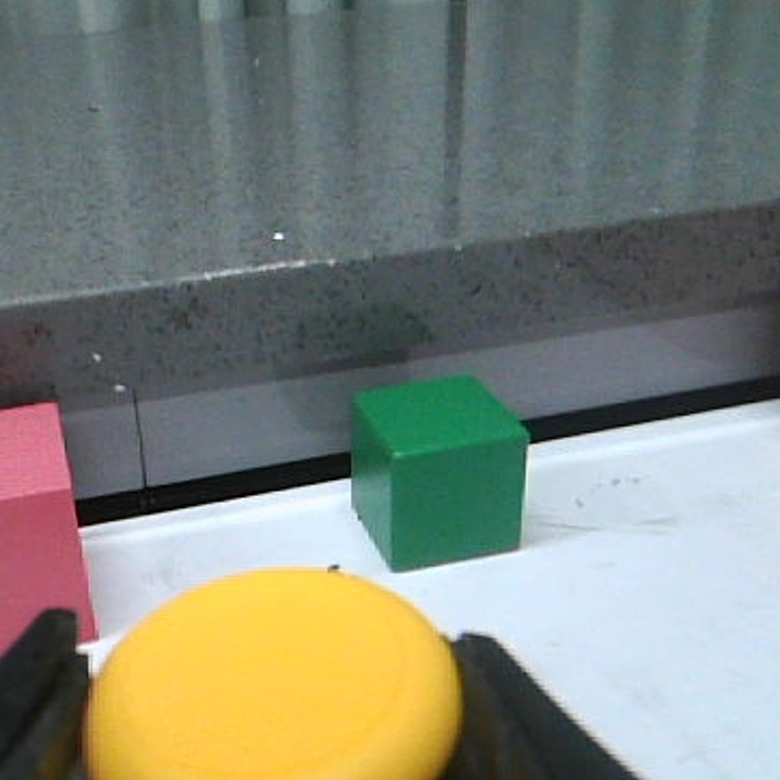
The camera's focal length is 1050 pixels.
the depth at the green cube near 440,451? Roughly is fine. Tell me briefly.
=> Roughly 348 mm.
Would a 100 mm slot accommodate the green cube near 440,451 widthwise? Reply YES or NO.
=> YES.
